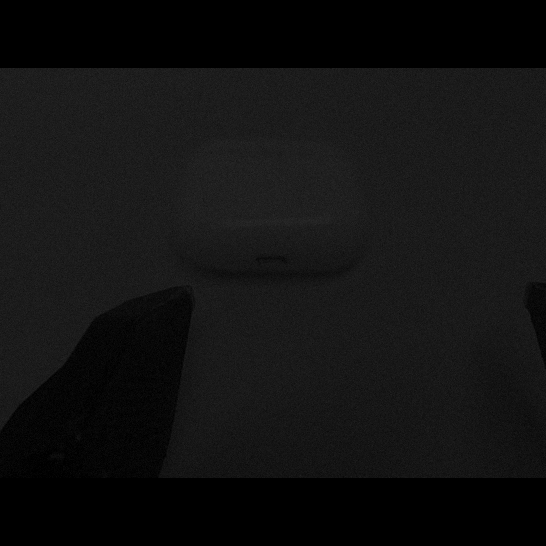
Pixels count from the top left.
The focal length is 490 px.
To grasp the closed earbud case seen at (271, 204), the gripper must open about 5.1 centimetres.
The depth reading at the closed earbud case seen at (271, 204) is 12.4 centimetres.
